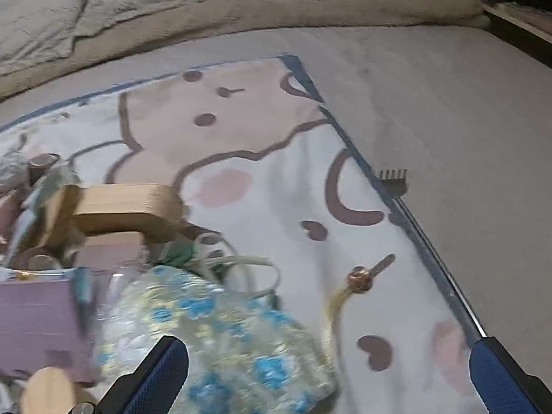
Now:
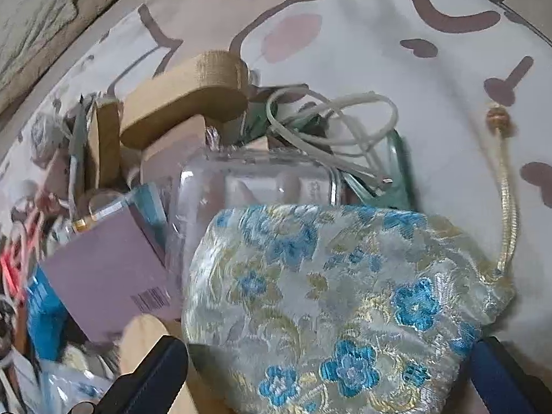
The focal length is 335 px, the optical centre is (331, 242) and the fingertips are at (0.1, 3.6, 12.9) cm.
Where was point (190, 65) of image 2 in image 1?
[144, 189]
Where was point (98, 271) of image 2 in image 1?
[25, 317]
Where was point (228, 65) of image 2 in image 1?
[172, 204]
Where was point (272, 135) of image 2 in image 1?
[187, 269]
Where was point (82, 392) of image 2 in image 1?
out of view
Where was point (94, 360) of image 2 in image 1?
out of view
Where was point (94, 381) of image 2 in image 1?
out of view
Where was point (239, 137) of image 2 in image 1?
[163, 258]
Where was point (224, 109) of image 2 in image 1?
[158, 234]
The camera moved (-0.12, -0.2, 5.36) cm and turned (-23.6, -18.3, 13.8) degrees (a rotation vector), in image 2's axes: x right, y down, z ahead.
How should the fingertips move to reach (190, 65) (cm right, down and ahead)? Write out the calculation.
Match in image 1: (144, 189)
Lens distortion: too large to triangulate
Depth by eye ≈ 14.4 cm
Right of the camera ≈ -7.3 cm
Down from the camera ≈ -9.2 cm
From the fingertips = (right, down, depth) - fingertips = (-7.3, -9.2, 14.4) - (0.1, 3.6, 12.9) = (-7.4, -12.8, 1.5) cm
Between the fingers? no
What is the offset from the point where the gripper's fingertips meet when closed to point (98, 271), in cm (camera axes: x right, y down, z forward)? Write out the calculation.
Match in image 1: (25, 317)
Lens distortion: too large to triangulate
Depth by eye ≈ 14.1 cm
Right of the camera ≈ -12.0 cm
Down from the camera ≈ 1.5 cm
From the fingertips = (right, down, depth) - fingertips = (-12.0, 1.5, 14.1) - (0.1, 3.6, 12.9) = (-12.1, -2.1, 1.2) cm
Between the fingers? no
